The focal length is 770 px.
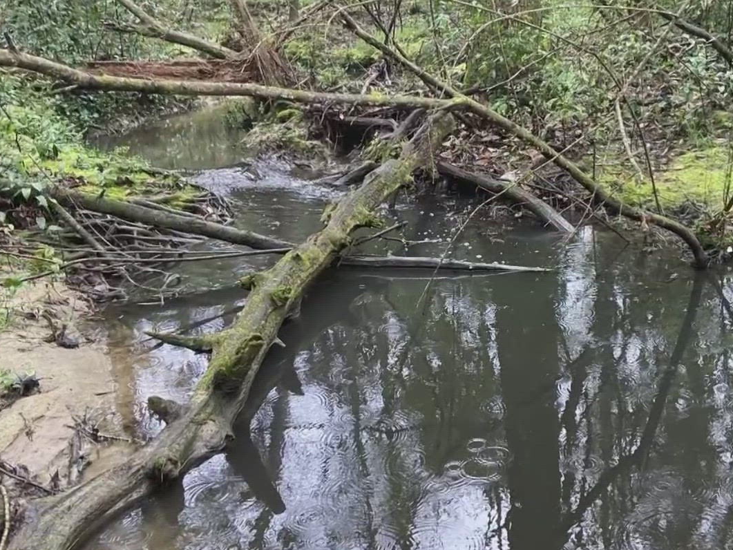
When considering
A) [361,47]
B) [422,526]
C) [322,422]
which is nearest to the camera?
[422,526]

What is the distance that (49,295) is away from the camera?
609cm

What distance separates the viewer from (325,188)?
979cm

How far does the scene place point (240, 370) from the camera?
15.3 ft

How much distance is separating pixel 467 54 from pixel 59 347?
474 cm

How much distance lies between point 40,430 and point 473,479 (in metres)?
2.35

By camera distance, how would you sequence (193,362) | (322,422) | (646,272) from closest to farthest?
(322,422), (193,362), (646,272)

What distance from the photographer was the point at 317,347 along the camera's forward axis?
5602 millimetres

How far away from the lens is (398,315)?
608 cm

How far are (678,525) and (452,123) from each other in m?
5.69

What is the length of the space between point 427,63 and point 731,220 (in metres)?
3.76

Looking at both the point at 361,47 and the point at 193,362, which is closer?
the point at 193,362

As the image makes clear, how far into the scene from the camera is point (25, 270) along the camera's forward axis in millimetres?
6275

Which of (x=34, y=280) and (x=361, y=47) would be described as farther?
(x=361, y=47)

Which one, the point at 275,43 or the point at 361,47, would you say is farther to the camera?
the point at 361,47

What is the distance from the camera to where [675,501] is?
11.4 ft

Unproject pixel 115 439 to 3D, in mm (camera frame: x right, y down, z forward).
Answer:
(-1362, 904, 4436)

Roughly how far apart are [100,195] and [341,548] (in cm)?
464

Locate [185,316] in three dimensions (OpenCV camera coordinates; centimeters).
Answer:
(-137, 32, 614)

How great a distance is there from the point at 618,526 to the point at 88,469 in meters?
2.69

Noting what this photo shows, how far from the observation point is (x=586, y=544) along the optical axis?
327 centimetres

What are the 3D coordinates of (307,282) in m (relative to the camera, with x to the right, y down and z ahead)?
(-0.44, 0.06, 6.02)

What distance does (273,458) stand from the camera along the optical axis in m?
4.23
